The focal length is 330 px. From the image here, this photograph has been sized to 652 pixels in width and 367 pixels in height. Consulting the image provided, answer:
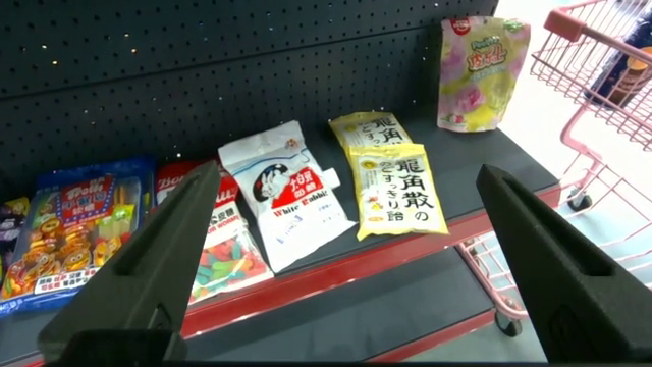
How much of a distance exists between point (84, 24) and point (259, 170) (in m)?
0.289

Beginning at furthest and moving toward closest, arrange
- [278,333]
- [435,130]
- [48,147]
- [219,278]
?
1. [278,333]
2. [435,130]
3. [48,147]
4. [219,278]

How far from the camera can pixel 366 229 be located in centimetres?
48.0

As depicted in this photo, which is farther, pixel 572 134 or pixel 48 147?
pixel 572 134

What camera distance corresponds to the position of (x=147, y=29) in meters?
0.448

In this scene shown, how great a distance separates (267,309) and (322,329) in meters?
0.365

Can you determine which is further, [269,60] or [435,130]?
[435,130]

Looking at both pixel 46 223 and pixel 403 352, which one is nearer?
pixel 46 223

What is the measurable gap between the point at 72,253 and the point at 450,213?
0.536 m

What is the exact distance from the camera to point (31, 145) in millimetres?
494

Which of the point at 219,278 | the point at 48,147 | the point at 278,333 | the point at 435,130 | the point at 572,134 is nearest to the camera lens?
the point at 219,278

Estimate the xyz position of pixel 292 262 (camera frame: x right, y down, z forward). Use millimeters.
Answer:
(-46, 98, 460)

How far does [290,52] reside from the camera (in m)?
0.540

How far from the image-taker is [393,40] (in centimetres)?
58.9

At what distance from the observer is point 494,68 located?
0.604 metres

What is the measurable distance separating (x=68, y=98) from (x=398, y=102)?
1.851 ft

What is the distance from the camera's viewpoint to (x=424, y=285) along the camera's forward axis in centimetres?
85.4

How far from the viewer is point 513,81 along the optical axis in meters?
0.624

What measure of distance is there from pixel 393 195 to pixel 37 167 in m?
0.559

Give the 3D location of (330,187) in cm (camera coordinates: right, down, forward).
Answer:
(0.7, -0.7, 53.1)

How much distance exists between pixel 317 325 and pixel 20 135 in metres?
0.656

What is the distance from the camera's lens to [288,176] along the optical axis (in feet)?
1.669

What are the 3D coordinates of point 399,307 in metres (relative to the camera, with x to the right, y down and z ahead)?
(0.180, 0.283, 0.817)
